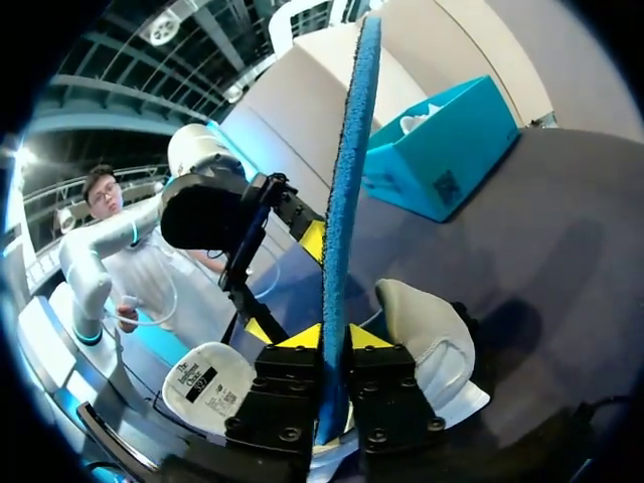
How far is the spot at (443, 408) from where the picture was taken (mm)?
102 millimeters
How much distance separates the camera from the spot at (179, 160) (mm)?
210 millimeters
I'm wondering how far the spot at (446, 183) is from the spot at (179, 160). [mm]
379 millimeters
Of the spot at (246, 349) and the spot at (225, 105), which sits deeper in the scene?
the spot at (225, 105)
